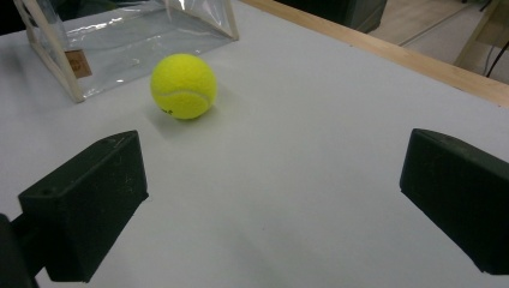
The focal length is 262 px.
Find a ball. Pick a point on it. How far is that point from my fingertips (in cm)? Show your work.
Where the fingertips would meet: at (274, 158), depth ≈ 11.2 cm
Ball: at (183, 85), depth ≈ 24.2 cm
Forward = object depth - fingertip depth = 24.2 - 11.2 = 13.0 cm
Right of the fingertips ≈ -7.5 cm
Down from the fingertips ≈ -6.0 cm
Straight-line distance = √(forward² + right² + down²) = √(13.0² + (-7.5)² + (-6.0)²) = 16.2 cm
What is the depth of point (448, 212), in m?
0.073
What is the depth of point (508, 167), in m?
0.064
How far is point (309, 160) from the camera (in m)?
0.245
